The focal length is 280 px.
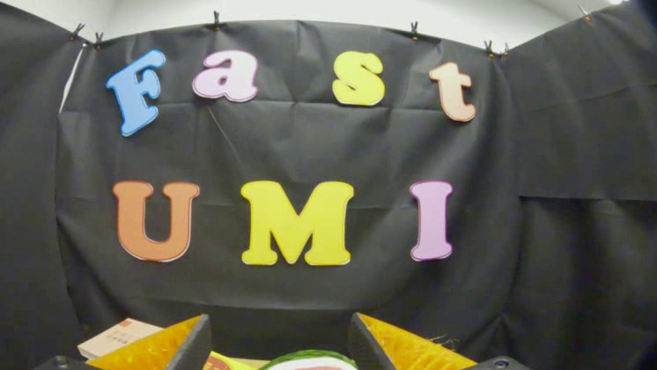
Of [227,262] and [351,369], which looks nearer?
[351,369]

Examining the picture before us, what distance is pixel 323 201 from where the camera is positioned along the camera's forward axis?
2.867ft

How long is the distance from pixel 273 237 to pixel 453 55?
1061 millimetres

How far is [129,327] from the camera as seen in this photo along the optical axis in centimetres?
60.3

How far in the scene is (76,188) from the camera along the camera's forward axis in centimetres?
74.6

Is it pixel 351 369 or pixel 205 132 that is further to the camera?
pixel 205 132

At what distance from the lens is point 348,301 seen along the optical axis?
84.6 cm

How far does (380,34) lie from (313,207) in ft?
2.595

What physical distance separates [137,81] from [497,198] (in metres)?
1.451

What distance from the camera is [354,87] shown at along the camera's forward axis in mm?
906

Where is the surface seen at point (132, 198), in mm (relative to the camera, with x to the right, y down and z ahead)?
(-671, 47, 811)

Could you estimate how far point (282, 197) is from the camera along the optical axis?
86.4 cm

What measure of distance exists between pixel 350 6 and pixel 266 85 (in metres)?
0.586

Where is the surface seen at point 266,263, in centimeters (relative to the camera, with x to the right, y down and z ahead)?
(-18.9, 28.2, 83.9)

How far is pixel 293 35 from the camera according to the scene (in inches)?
35.30

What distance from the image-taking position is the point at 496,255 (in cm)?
89.9
